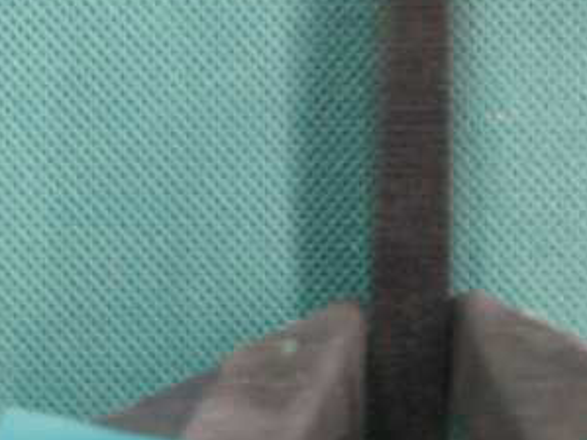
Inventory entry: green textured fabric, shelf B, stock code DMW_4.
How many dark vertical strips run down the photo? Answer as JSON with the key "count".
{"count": 1}
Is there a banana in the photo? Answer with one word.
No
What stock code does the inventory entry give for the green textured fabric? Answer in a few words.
DMW_4
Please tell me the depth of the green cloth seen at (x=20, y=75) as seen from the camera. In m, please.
0.148 m
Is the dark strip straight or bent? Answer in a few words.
It is straight.
